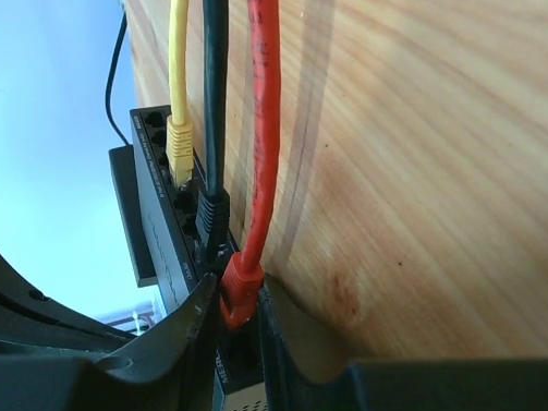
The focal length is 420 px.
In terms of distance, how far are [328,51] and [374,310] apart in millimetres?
54

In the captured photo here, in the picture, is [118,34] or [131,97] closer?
[118,34]

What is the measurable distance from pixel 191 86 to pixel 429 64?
15.0 centimetres

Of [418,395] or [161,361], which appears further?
[161,361]

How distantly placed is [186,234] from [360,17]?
12.5 centimetres

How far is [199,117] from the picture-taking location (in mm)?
190

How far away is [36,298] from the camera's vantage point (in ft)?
0.590

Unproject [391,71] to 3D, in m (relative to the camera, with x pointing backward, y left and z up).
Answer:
(-0.071, -0.019, 0.022)

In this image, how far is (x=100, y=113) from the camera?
0.448 metres

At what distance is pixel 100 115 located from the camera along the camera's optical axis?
0.449 metres

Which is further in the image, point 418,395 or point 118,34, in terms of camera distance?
point 118,34

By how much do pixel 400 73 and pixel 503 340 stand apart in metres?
0.043

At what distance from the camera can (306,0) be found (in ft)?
0.296

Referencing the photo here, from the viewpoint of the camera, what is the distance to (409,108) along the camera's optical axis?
69mm

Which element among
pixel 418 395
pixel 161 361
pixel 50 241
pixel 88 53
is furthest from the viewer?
pixel 50 241

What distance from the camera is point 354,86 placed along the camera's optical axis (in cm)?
8.1

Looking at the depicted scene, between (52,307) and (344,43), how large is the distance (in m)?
0.162

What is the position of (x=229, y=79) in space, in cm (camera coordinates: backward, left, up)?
(-14.4, 1.5, 4.3)

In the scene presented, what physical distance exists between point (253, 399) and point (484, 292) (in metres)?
0.113

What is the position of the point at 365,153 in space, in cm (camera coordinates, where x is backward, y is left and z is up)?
(-8.2, -1.7, 1.0)

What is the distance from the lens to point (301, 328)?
0.308 ft

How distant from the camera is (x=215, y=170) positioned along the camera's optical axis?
0.458ft

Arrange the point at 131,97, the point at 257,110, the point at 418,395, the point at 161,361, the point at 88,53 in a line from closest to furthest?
the point at 418,395
the point at 161,361
the point at 257,110
the point at 88,53
the point at 131,97
